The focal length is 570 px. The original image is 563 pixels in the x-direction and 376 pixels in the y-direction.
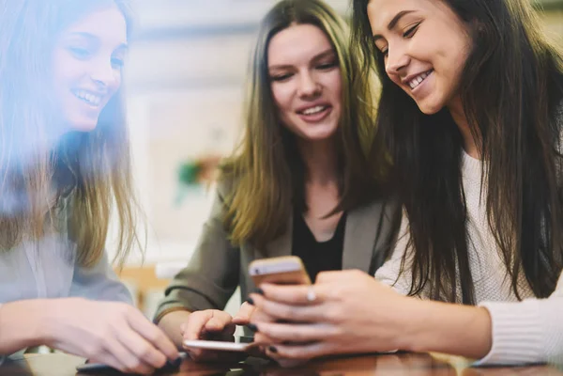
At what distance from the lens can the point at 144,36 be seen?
4.64ft

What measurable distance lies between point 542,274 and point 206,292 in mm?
653

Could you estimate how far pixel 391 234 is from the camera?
1028 mm

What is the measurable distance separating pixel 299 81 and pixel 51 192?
55cm

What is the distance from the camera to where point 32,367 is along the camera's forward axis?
688 millimetres

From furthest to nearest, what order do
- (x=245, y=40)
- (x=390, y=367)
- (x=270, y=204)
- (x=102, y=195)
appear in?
(x=245, y=40) → (x=270, y=204) → (x=102, y=195) → (x=390, y=367)

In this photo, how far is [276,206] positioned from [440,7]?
0.52 m

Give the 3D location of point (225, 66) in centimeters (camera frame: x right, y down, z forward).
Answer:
(-15, -32, 150)

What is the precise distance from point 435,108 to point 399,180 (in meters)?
0.15

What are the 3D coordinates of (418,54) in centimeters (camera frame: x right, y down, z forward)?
(21, -21, 89)

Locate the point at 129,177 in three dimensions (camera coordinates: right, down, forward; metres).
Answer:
(-0.28, -0.02, 1.05)

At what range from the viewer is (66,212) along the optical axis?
3.09ft

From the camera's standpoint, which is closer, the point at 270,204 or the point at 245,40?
the point at 270,204

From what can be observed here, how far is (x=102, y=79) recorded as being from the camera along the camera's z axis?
3.10 ft

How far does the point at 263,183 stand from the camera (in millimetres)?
1221

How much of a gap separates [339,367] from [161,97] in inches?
38.0

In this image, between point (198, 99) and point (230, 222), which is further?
point (198, 99)

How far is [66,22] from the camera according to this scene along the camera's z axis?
0.90 m

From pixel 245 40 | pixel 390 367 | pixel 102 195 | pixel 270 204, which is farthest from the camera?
pixel 245 40

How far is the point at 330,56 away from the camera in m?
1.21

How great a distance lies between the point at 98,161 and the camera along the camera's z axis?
3.29 ft

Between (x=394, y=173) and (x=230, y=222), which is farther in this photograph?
(x=230, y=222)

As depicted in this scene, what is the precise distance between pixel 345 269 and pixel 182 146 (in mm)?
606
